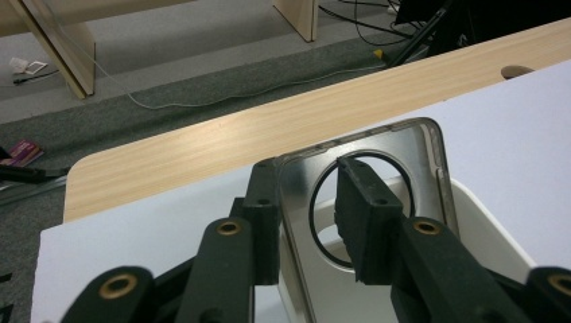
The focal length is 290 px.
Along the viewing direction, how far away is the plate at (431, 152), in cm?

13.3 cm

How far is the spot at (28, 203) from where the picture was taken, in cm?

112.4 cm

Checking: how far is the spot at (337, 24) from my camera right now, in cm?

179.4 cm

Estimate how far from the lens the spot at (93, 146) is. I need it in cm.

123.1 cm

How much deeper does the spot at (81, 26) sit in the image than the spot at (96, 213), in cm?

137.7 cm

